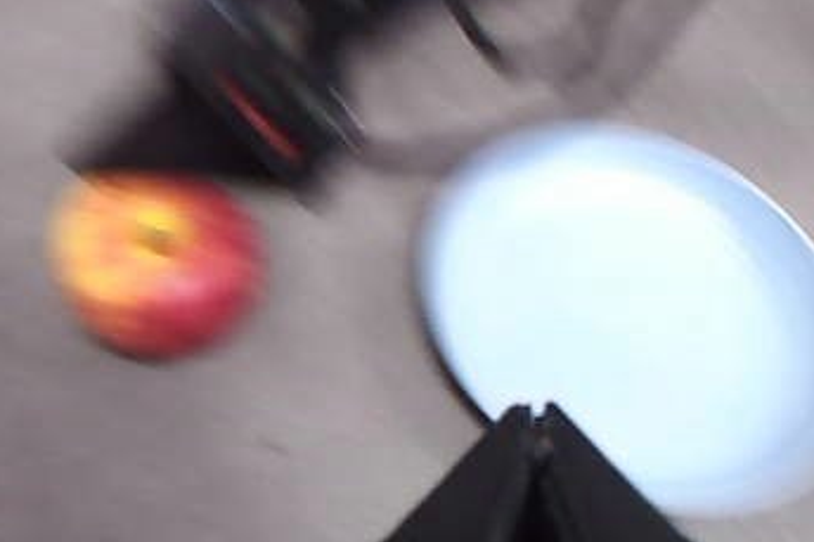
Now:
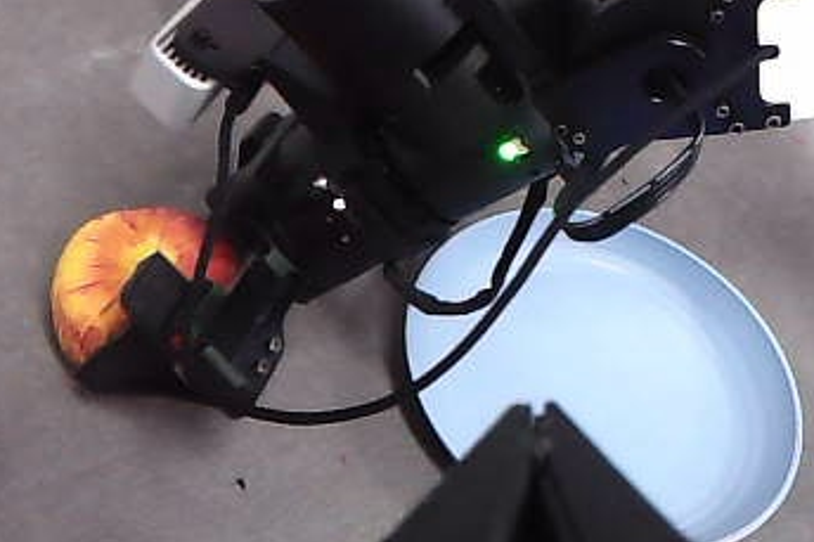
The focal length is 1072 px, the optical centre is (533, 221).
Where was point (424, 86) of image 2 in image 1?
moved
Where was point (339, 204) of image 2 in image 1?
moved
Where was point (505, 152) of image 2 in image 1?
moved
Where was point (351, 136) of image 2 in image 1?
moved
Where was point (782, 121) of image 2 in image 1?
moved
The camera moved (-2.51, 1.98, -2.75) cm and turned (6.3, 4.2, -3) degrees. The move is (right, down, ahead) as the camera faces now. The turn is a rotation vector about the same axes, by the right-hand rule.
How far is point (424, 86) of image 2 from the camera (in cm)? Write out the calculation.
In image 1: it moved, so can't triangulate
Depth ≈ 32.1 cm
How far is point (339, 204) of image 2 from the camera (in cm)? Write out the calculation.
In image 1: it moved, so can't triangulate
Depth ≈ 35.7 cm
